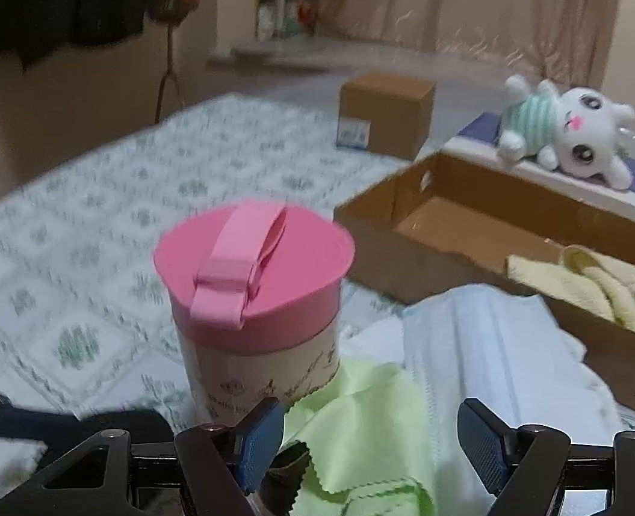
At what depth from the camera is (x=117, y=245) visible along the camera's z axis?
43.9cm

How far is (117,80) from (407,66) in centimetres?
103.1

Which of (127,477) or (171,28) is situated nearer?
(127,477)

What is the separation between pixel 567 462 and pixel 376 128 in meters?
0.620

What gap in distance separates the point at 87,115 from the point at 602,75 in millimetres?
1653

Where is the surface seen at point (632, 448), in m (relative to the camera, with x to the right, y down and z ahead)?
(0.062, 0.037, 0.067)

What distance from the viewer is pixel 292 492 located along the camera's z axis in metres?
0.191

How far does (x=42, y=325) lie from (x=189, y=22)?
1613 mm

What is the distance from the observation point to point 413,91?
632 mm

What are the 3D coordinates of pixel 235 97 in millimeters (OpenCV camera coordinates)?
(-174, -334, 885)

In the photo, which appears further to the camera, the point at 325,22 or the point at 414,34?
the point at 325,22

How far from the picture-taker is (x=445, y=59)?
181.6cm

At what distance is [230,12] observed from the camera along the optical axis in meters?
1.681

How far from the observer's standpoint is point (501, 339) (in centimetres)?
20.8

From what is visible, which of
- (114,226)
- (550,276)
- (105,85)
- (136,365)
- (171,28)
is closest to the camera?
(136,365)

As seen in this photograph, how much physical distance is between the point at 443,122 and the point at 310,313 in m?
0.746

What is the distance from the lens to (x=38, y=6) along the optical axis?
0.753 metres

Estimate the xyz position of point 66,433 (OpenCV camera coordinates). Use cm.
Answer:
(-12.7, 8.2, 18.5)

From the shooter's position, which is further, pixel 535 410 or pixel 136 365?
pixel 136 365

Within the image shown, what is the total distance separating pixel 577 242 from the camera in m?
0.443

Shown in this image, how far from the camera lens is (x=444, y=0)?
1.821m

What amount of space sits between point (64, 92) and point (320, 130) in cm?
100.2

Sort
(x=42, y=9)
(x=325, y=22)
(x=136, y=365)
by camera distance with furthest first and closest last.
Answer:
1. (x=325, y=22)
2. (x=42, y=9)
3. (x=136, y=365)
